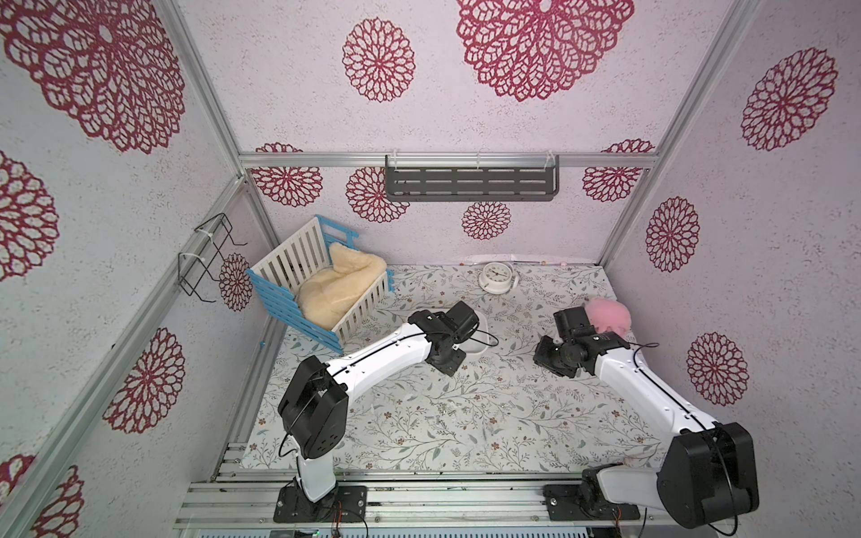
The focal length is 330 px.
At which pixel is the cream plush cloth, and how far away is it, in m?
(351, 270), 1.118 m
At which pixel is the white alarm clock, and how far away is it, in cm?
(497, 277), 115.0 cm
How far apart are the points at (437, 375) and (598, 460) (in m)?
0.450
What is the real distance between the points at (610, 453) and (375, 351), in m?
0.682
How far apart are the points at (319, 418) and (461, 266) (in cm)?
89.0
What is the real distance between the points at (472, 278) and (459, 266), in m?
0.082
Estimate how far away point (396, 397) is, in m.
0.923
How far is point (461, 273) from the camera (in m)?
1.219
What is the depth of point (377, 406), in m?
0.907
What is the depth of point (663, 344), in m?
0.955
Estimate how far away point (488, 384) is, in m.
0.944
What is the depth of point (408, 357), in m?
0.560
